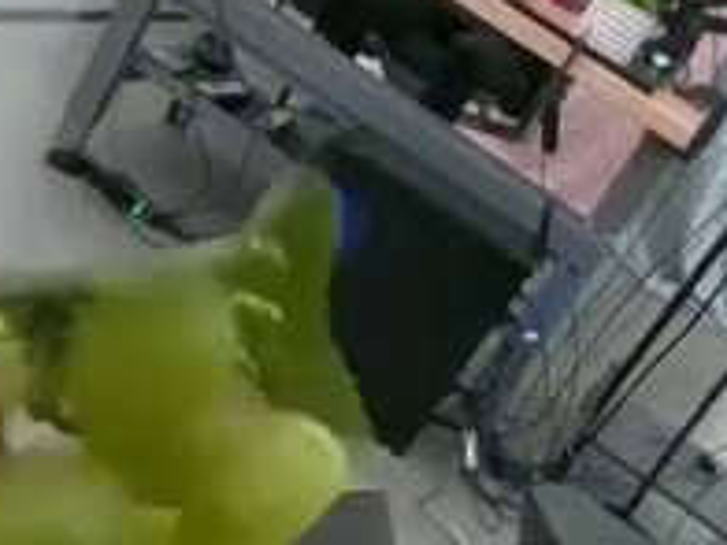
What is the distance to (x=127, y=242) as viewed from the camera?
2.584 metres

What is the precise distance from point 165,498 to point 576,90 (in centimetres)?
261.1

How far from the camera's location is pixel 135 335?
0.121 meters

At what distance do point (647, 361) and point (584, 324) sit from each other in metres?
0.220

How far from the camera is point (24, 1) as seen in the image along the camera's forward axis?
11.343 feet

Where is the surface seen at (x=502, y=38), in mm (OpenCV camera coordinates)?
(292, -494, 2581)

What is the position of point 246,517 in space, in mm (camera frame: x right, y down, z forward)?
(-12, 25, 119)

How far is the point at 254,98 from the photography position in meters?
2.928

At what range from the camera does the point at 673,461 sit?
2.923 m

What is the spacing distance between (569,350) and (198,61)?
3.713 feet

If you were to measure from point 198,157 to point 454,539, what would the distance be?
1293 millimetres

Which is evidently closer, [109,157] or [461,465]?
[461,465]

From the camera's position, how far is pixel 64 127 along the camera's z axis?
2762mm

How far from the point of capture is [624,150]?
8.764 feet

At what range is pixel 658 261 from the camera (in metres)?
2.926

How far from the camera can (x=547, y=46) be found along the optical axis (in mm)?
2377

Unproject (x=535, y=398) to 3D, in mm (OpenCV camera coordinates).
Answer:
(395, 294, 2771)

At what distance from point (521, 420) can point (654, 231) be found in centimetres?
55.8
